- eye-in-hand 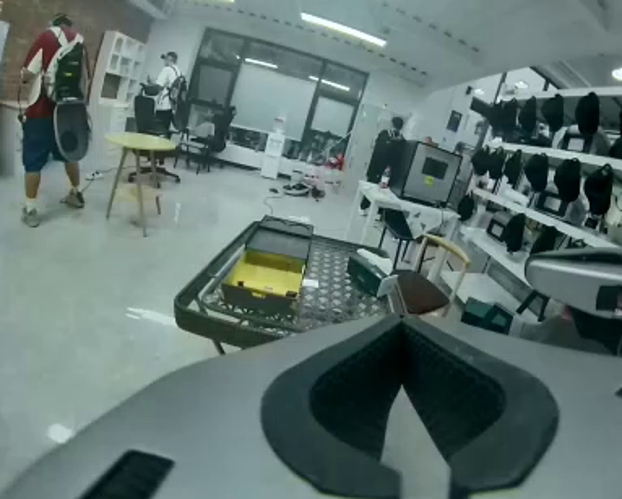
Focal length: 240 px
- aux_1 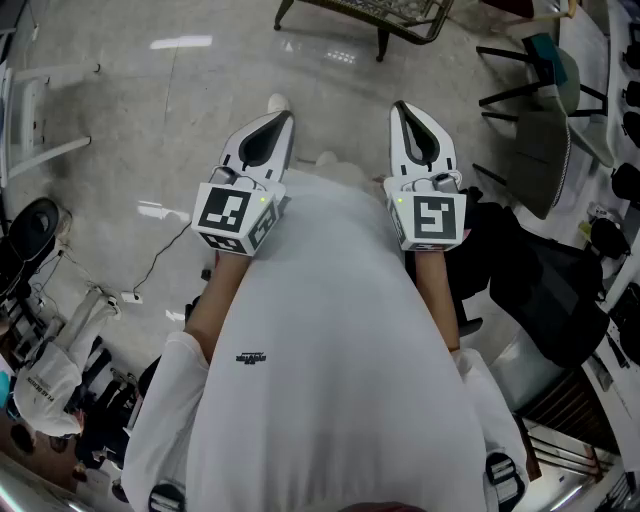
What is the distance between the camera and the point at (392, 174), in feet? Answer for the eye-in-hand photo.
Roughly 6.5 feet.
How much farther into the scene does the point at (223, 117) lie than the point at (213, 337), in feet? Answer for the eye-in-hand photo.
Roughly 11.4 feet.
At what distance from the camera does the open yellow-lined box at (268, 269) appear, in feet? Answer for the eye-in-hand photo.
Roughly 2.7 feet.
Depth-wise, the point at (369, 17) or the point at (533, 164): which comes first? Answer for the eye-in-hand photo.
The point at (533, 164).
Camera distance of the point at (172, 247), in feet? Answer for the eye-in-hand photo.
Roughly 6.6 feet.
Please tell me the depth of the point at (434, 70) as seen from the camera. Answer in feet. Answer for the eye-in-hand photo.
Roughly 11.1 feet.
